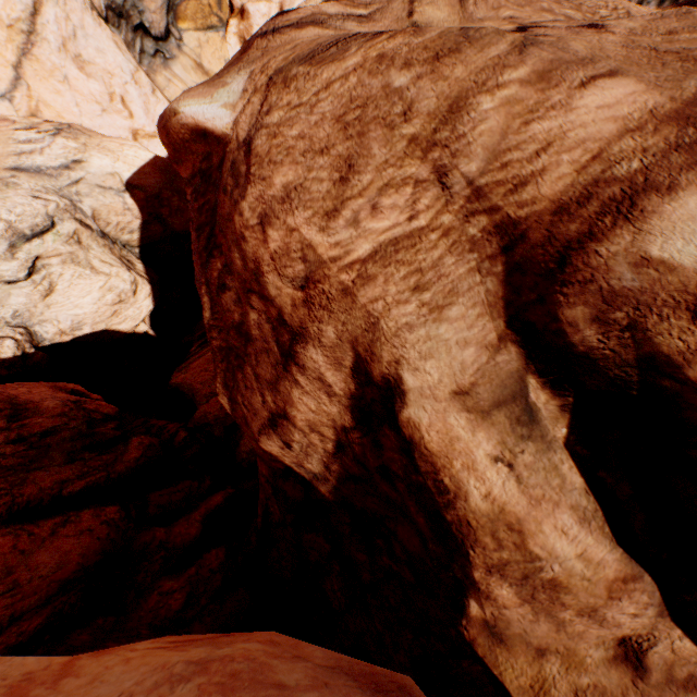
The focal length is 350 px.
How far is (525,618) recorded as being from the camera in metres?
4.20

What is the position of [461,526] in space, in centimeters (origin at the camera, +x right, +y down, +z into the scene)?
(130, 205, 402)

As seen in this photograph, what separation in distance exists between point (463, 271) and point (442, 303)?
0.49 metres

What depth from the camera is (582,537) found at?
3807 millimetres

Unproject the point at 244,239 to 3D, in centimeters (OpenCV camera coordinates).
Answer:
(-156, -164, 522)

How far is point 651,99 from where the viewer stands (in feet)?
13.1

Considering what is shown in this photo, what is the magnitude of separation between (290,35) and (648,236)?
6095 mm

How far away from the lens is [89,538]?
24.4ft

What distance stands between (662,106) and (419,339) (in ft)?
12.5

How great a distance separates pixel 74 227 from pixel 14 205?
61.2 inches

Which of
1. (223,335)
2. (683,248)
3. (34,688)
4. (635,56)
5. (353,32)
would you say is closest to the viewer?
(34,688)

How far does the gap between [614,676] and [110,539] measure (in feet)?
30.1

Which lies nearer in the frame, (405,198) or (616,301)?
(616,301)

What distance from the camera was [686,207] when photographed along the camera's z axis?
341cm

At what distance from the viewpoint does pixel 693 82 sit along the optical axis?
4.21 metres

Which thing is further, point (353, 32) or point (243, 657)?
point (353, 32)

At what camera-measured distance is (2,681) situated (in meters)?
2.72

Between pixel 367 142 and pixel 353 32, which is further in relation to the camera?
pixel 353 32

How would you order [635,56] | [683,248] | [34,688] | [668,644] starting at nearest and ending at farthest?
[34,688], [683,248], [668,644], [635,56]

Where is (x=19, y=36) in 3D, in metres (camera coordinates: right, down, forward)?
(-11.82, -11.19, 12.50)

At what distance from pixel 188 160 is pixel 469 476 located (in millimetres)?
7334

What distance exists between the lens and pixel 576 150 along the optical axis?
3.83m

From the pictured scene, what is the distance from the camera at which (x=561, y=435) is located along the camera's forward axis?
413 cm
